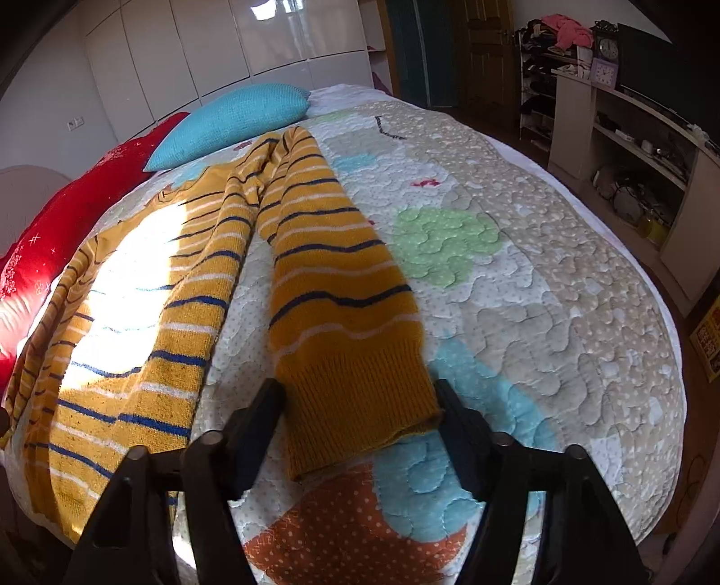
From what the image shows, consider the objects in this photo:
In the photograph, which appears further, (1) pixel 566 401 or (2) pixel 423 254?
(2) pixel 423 254

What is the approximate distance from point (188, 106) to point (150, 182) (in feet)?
5.748

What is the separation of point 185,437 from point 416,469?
0.119 metres

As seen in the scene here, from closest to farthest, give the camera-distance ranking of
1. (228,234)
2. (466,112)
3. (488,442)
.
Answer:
(488,442) < (228,234) < (466,112)

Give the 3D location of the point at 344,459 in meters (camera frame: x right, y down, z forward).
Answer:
(-0.005, 0.059, 0.099)

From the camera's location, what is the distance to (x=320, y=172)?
214 mm

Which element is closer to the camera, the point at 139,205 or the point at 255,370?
the point at 255,370

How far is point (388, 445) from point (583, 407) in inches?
3.73

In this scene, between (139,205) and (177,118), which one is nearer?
(139,205)

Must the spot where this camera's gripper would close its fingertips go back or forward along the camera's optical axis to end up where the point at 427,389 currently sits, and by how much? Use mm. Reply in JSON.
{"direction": "back", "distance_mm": 26}

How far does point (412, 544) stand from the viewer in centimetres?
7.8

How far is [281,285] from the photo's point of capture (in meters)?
0.149

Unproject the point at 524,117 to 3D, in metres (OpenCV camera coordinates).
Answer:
(1.304, -1.484, 1.447)

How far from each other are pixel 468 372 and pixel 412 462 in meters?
0.047

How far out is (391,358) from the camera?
116 mm

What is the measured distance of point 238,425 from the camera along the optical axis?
8.0cm

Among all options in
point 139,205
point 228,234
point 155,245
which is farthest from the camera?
point 139,205

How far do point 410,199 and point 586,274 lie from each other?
136mm

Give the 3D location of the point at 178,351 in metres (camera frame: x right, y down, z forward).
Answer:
(-0.105, 0.025, 0.139)

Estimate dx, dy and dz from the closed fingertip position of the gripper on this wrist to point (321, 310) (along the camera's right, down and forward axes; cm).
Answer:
(-1.7, -3.6, 0.4)

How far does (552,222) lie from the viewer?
0.499ft

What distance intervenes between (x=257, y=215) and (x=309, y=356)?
0.158m

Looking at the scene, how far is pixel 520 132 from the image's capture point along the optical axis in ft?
4.732

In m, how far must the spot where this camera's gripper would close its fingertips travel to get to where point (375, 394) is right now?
0.023

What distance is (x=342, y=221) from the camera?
0.173 meters

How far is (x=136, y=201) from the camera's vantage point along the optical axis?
42.9cm

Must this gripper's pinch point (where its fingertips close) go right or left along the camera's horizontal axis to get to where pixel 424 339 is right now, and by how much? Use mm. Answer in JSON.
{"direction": "right", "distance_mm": 31}
